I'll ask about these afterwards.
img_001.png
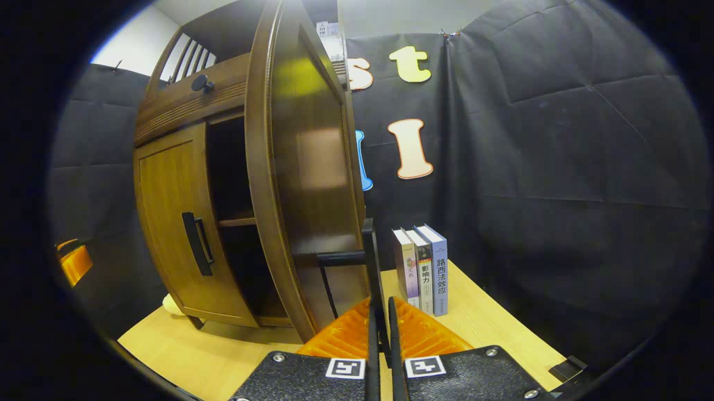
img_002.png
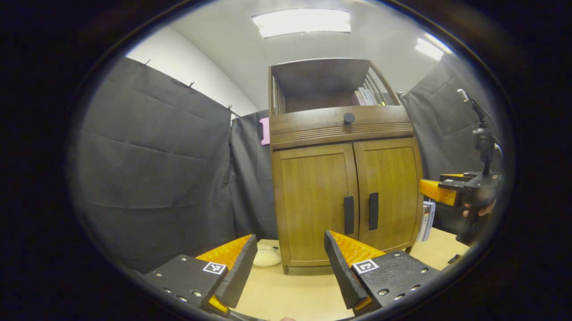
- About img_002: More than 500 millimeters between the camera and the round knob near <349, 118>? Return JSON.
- {"value": false}
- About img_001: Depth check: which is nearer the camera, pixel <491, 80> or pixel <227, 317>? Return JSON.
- {"value": "pixel <227, 317>"}
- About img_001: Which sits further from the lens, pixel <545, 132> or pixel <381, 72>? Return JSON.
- {"value": "pixel <381, 72>"}
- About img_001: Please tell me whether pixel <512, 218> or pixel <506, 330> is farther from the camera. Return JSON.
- {"value": "pixel <512, 218>"}
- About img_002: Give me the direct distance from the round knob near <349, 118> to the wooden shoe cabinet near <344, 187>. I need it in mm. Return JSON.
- {"value_mm": 224}
